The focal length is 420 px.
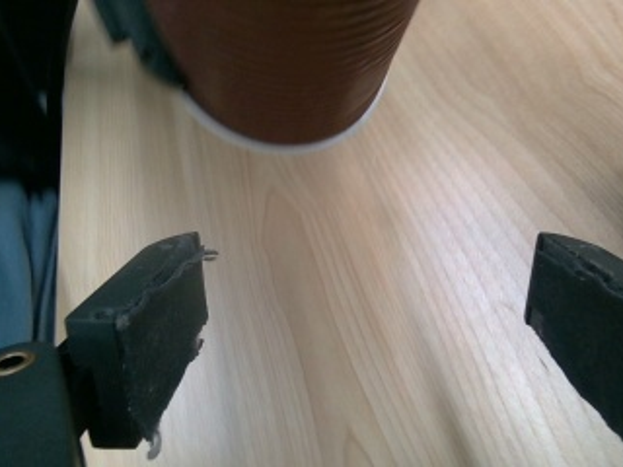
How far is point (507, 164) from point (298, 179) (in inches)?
4.20

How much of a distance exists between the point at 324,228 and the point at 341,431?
92 mm

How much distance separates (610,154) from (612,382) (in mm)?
169

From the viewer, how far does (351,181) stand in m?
0.221

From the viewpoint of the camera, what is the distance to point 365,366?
175mm

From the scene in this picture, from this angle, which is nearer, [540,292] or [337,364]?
[540,292]

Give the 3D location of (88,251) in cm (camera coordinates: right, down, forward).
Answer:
(-12.3, 1.0, 23.9)

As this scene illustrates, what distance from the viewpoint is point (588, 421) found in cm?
14.7

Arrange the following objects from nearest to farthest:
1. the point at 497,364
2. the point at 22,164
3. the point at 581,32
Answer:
the point at 497,364, the point at 581,32, the point at 22,164

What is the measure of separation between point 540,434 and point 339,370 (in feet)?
0.255

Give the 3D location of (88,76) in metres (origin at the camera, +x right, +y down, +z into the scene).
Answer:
(-0.165, -0.117, 0.320)

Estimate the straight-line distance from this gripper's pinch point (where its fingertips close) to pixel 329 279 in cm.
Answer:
8.7

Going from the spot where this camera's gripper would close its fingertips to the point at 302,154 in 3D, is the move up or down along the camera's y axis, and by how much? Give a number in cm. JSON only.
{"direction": "up", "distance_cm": 5.1}

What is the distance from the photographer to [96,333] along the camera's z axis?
6.4 cm

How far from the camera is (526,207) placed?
19.2 centimetres

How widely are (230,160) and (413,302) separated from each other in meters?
0.133

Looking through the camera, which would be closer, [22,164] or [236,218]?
[236,218]

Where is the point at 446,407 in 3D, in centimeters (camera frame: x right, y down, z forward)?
(5.2, 6.7, 16.0)

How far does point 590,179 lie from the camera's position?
0.191m

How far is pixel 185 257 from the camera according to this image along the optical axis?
86mm

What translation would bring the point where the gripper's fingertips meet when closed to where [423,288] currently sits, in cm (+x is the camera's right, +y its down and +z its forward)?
(3.5, 1.8, 7.3)

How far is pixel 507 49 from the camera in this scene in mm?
241

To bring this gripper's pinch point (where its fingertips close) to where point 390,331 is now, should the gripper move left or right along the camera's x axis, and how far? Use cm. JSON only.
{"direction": "right", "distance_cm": 1.9}

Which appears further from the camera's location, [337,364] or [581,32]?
[581,32]

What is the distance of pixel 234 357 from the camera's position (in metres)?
0.190

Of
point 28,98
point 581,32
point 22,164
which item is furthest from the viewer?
point 28,98

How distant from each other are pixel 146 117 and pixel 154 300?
0.242 meters
